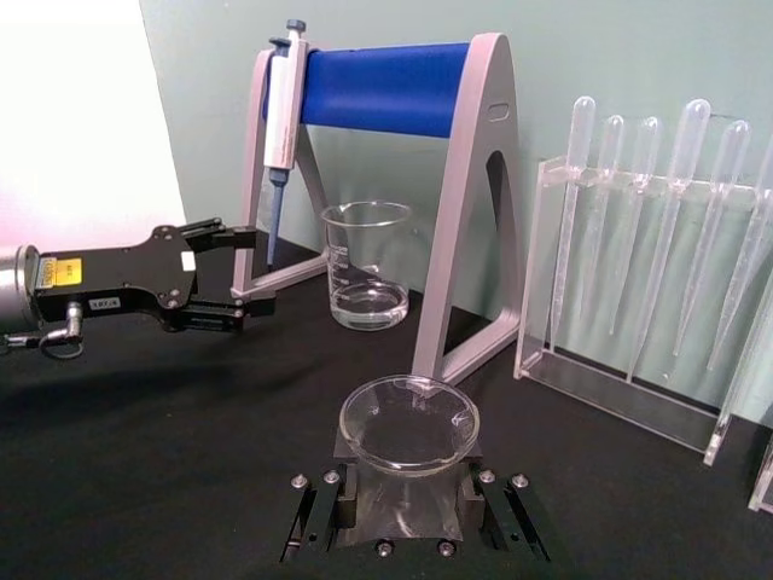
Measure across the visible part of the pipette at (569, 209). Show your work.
True span ≈ 20.1 cm
Endpoints: (550, 347), (586, 97)
Span in pixels = √((586 − 550)² + (347 − 97)²) = 253 px
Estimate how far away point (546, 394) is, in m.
0.395
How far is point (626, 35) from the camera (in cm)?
34.1
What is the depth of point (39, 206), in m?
0.864
